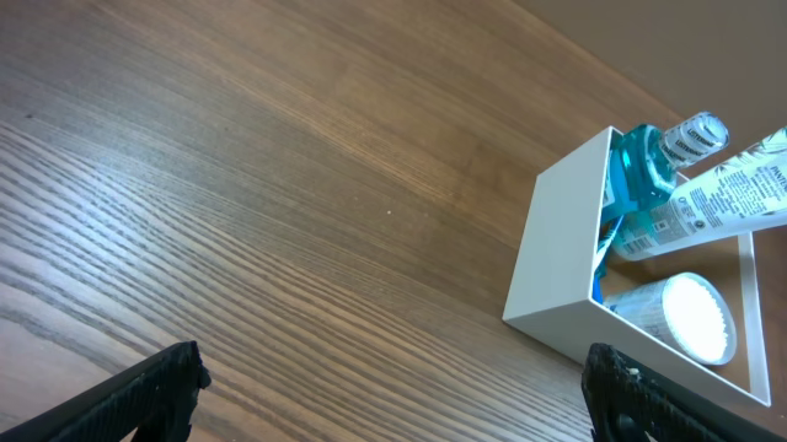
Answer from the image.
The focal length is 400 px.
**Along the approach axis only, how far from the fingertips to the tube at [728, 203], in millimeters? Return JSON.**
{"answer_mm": 233}

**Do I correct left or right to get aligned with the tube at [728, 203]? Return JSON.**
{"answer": "right"}

